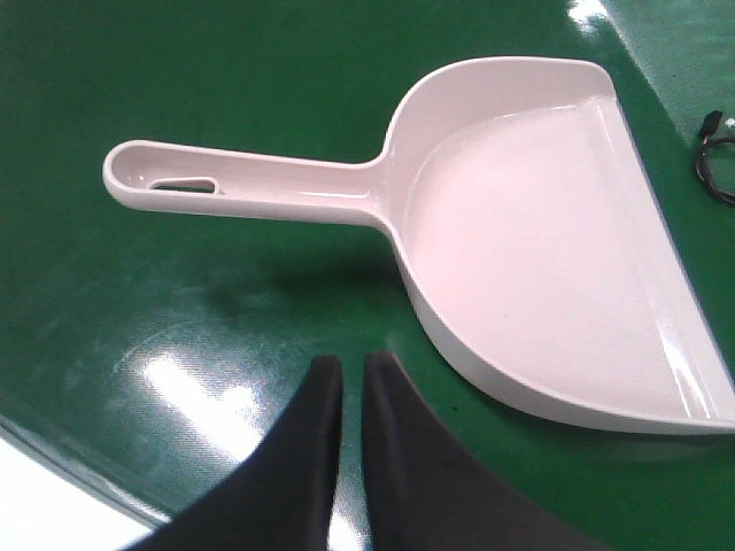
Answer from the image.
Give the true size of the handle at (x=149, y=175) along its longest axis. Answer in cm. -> 11.8 cm
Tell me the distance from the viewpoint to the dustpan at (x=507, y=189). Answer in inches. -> 13.4 in
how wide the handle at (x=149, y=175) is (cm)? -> 2.9 cm
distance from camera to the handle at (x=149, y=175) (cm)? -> 25.2 cm
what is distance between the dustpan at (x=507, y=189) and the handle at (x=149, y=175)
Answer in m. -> 0.203 m
